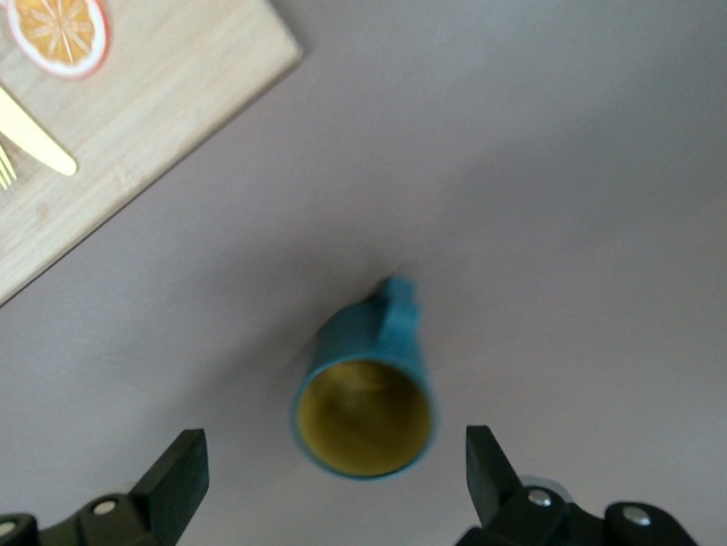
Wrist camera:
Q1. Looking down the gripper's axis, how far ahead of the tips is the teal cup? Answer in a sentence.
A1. Ignoring sideways offset, the teal cup is ahead of the fingertips along the gripper's axis by 0.157 metres.

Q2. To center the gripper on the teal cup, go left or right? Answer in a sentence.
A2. With respect to the fingers, the teal cup is located on the right.

